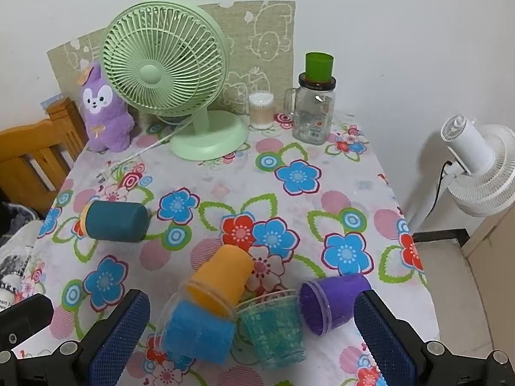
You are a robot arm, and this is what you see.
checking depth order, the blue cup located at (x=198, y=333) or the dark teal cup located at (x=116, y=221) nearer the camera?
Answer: The blue cup.
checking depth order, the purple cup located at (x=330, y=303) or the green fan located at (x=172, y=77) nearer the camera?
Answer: The purple cup.
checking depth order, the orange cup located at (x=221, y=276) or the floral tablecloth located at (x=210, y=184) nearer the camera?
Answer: The orange cup.
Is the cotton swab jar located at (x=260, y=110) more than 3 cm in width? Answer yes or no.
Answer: Yes.
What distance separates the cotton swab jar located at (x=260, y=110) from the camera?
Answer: 52.9 cm.
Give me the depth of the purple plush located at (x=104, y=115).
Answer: 48.7 cm.
